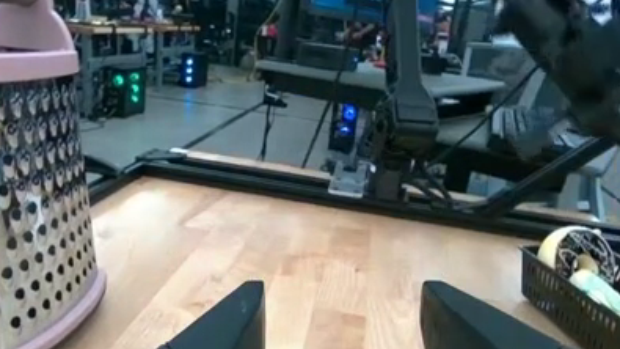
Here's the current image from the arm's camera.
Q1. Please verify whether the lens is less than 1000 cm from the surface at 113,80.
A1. Yes.

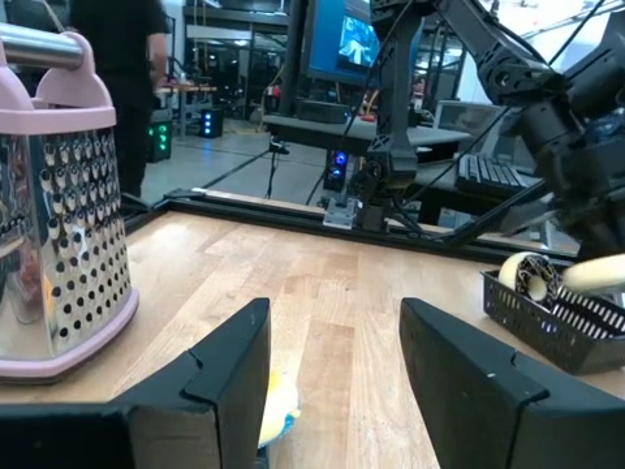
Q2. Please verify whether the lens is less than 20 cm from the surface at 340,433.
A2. No.

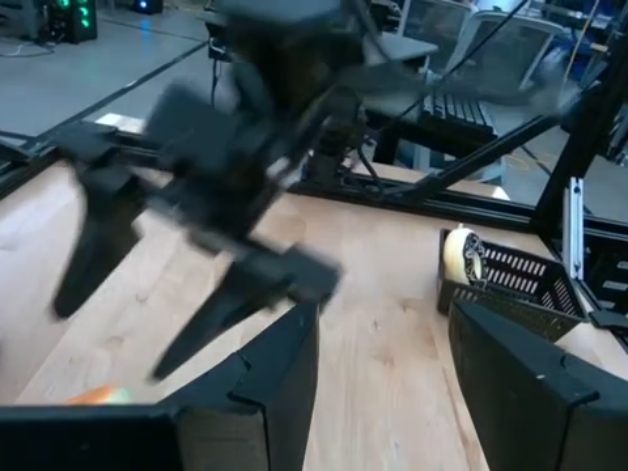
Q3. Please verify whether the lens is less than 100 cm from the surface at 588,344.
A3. Yes.

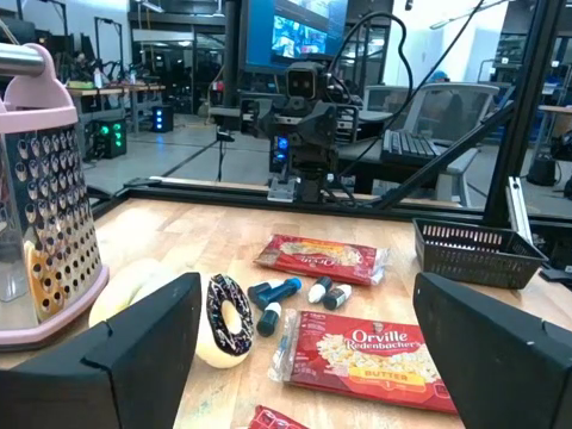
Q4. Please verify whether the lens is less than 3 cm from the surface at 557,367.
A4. No.

